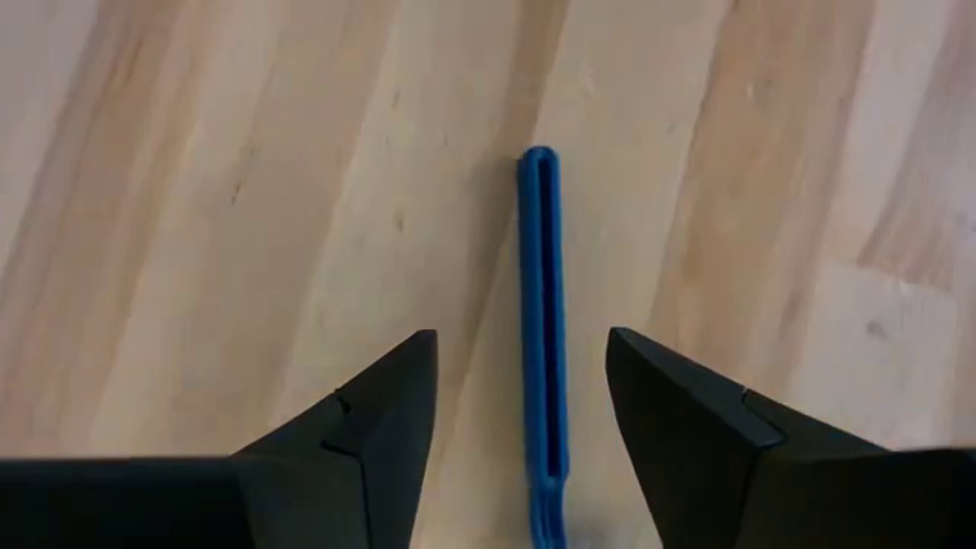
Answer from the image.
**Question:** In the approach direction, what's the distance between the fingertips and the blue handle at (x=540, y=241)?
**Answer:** The blue handle at (x=540, y=241): 0.9 centimeters.

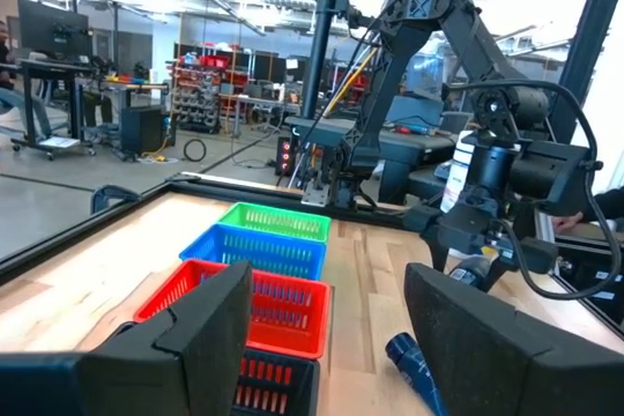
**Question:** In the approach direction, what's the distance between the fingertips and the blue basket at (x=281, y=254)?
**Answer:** The blue basket at (x=281, y=254): 28.7 centimeters.

